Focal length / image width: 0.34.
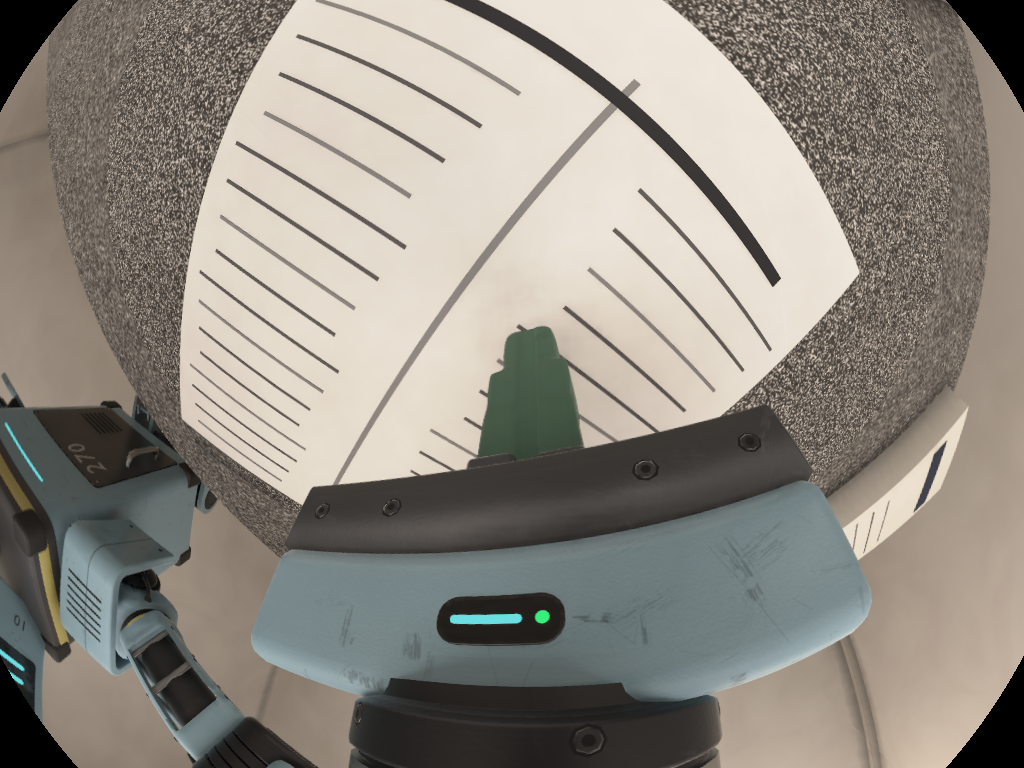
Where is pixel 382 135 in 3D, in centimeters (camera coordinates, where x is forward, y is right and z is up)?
(12.7, -6.1, 11.6)

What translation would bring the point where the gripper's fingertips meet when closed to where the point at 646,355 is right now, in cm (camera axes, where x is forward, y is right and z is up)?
(3.3, 6.6, 0.1)

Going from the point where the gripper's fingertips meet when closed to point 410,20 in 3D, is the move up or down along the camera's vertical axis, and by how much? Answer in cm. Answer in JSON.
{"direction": "up", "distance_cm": 15.2}

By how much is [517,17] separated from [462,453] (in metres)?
0.254

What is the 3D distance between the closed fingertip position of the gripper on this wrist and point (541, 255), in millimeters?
47

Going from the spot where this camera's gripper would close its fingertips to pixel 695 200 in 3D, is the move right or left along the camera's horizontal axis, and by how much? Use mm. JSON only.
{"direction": "right", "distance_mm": 79}

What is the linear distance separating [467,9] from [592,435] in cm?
24.8

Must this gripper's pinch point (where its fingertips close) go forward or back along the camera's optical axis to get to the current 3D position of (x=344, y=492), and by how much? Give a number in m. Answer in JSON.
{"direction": "back", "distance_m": 0.078}

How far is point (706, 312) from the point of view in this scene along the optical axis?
168 millimetres

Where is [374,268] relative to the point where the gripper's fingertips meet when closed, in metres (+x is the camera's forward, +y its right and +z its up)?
(0.013, -0.080, 0.044)

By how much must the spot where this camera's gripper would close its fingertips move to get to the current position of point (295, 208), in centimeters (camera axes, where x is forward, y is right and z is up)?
(-0.7, -12.5, 7.8)

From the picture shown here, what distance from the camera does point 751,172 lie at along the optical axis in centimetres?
12.4

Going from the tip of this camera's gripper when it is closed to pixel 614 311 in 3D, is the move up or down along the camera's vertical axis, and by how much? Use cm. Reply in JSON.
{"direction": "up", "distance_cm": 2.2}

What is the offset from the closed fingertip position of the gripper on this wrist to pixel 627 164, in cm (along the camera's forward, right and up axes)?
(-2.0, 4.3, 8.5)

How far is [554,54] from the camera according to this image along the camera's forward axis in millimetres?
104

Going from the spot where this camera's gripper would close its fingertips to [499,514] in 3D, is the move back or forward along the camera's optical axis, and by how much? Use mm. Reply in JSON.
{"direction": "back", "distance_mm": 93}

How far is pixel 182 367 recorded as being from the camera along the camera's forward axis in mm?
205

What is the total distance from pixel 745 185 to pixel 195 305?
352 millimetres

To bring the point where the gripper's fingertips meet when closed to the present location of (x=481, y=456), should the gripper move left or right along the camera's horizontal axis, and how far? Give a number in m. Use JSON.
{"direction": "left", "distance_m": 0.017}

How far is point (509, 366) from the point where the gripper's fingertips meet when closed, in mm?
31
